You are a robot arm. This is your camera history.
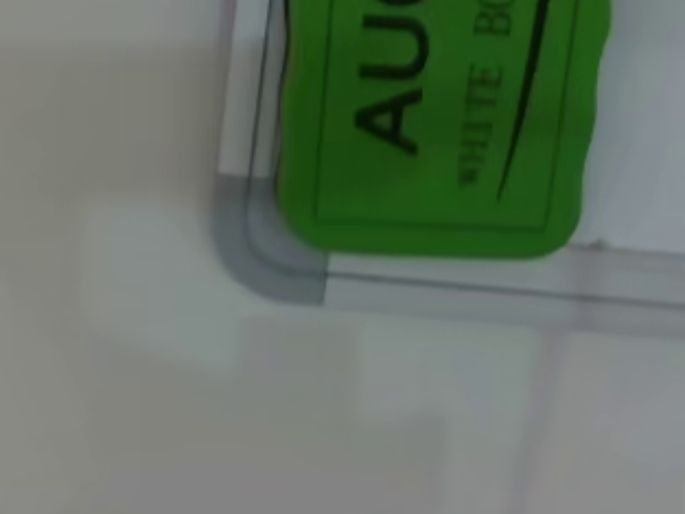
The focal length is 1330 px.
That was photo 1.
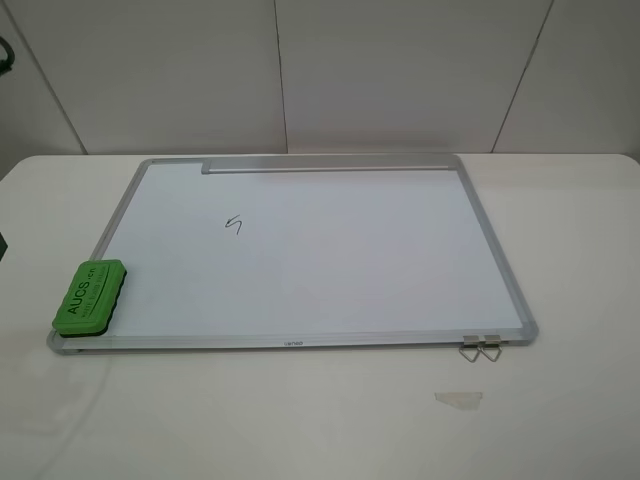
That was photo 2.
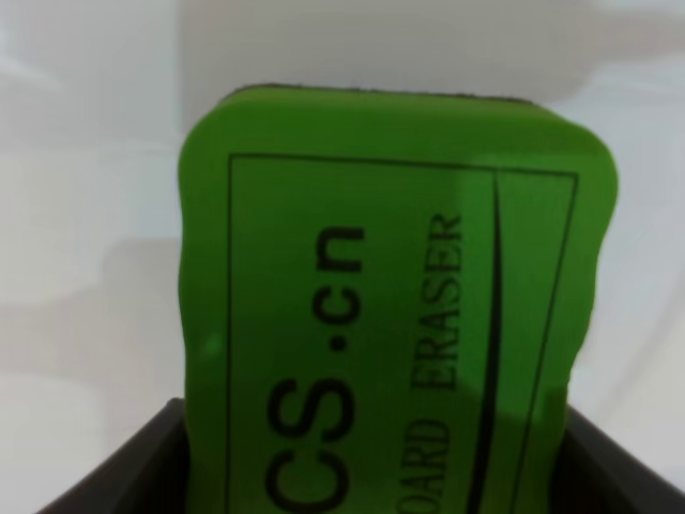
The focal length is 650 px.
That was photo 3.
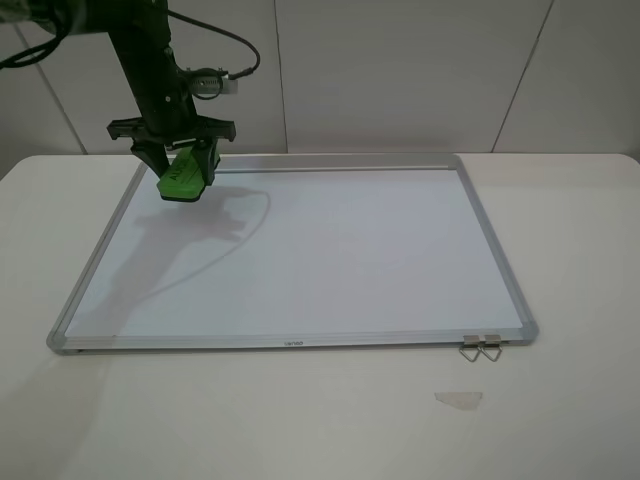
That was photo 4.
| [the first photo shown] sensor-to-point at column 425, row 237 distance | 0.29 meters |
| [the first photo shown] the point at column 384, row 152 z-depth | 0.28 meters |
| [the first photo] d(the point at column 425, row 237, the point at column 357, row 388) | 0.05 meters |
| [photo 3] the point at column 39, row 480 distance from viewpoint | 0.24 meters |
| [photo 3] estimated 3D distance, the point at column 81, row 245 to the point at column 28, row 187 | 0.02 meters |
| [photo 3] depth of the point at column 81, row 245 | 0.20 meters |
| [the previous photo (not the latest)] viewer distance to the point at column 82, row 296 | 0.21 meters |
